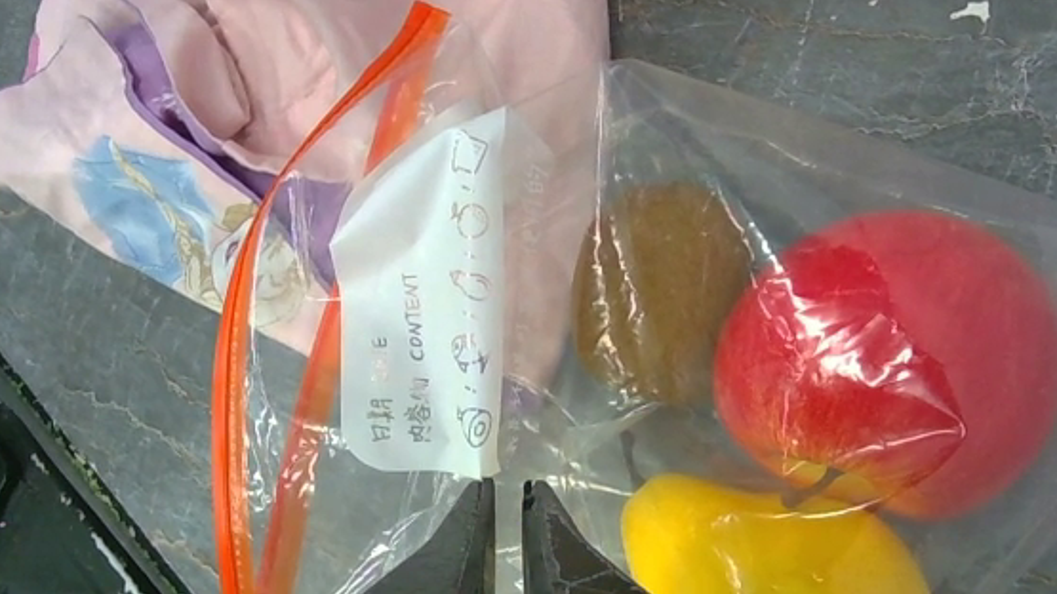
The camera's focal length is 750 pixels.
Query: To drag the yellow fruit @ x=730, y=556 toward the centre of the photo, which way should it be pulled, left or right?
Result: left
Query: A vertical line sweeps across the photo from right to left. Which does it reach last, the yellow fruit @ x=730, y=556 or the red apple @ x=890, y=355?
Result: the yellow fruit
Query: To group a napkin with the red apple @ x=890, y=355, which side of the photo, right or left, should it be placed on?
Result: right
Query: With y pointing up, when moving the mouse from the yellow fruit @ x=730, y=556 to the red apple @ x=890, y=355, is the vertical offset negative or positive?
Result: positive
